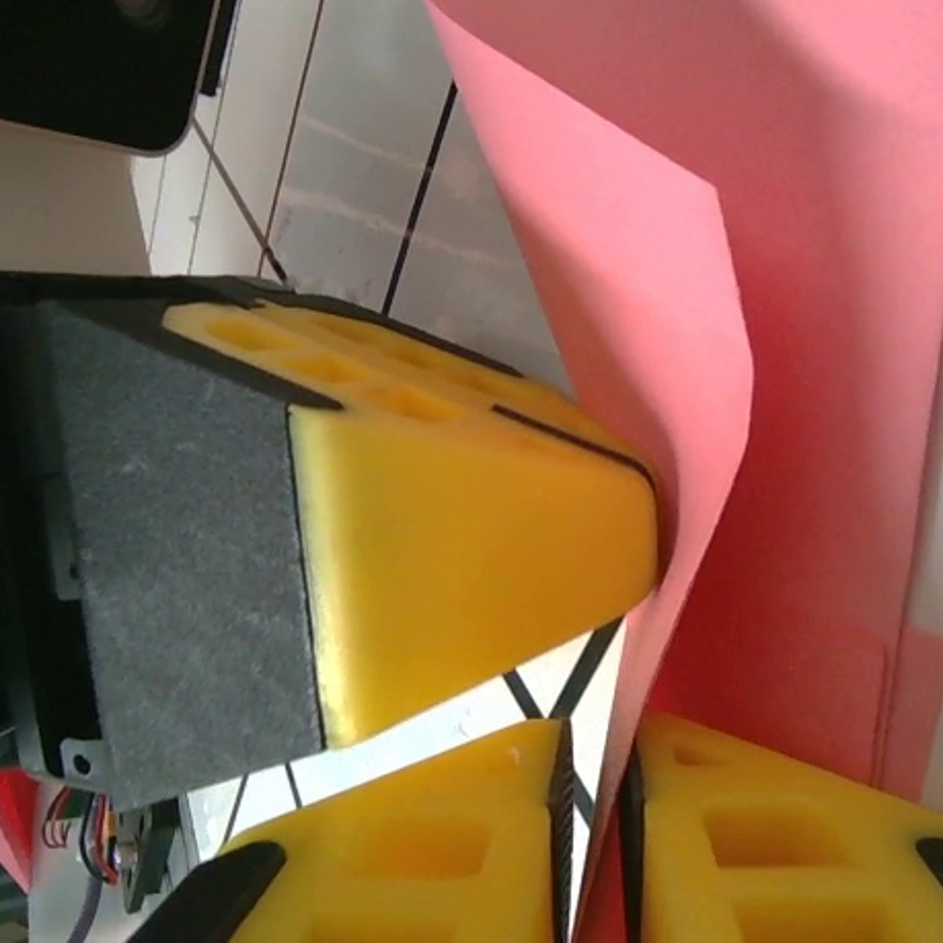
[request] For the fingers to point straight at the paper seen at x=798, y=89, how much horizontal and vertical travel is needed (centimeters)? A rough figure will do. Use signs: + is right and up.
[reply] [+2, +7]
[request] what's the forward distance to the paper seen at x=798, y=89 from the fingertips along the tool axis
Answer in centimeters. A rough figure will do.
[reply] 3
